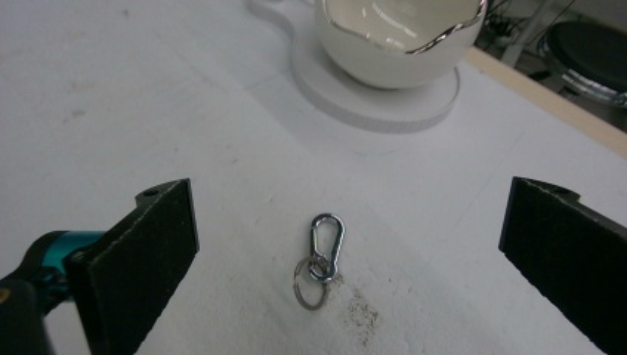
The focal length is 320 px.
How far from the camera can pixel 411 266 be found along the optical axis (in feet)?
0.683

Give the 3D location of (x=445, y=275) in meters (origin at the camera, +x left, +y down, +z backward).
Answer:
(-0.086, 0.064, -0.208)

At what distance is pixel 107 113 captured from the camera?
0.248 metres

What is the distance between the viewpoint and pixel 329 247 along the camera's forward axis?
0.685 ft

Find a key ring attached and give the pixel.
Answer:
(297, 289)

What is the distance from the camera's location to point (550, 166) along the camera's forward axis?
282mm

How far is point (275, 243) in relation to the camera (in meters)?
0.205

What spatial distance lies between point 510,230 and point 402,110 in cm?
19.7

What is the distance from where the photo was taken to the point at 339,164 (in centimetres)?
24.9

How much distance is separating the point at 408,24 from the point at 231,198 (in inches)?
8.83

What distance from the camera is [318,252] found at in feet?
0.672

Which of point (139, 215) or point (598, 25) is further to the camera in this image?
point (598, 25)

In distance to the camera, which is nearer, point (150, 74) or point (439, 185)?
point (439, 185)

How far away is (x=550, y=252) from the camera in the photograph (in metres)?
0.079

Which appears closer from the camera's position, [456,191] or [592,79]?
[456,191]

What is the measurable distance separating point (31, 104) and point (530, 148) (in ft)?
1.365

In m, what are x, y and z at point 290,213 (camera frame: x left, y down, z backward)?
(0.015, 0.025, -0.219)

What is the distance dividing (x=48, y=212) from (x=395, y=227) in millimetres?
223
